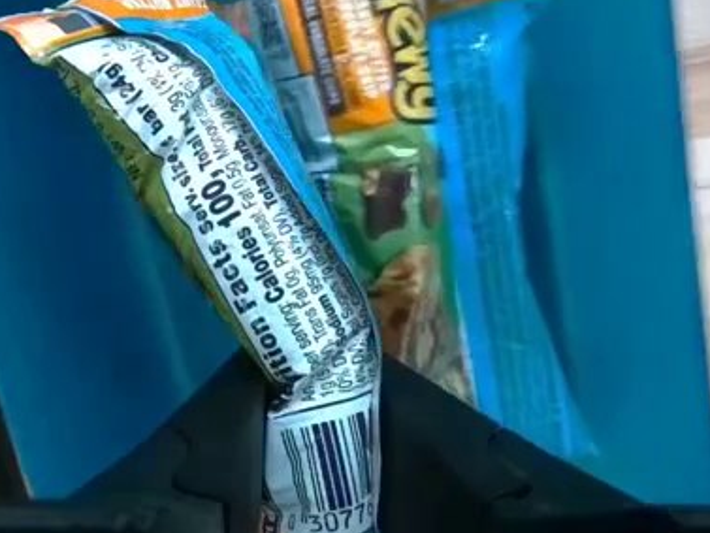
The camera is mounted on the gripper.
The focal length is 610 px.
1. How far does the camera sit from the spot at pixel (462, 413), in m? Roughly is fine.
0.08 m
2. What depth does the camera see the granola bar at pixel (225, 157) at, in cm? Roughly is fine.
8 cm
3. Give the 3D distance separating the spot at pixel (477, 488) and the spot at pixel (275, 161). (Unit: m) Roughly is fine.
0.05 m
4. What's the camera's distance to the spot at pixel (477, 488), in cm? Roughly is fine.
6 cm
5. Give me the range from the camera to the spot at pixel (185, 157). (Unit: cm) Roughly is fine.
8 cm
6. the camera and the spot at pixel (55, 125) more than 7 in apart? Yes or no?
No
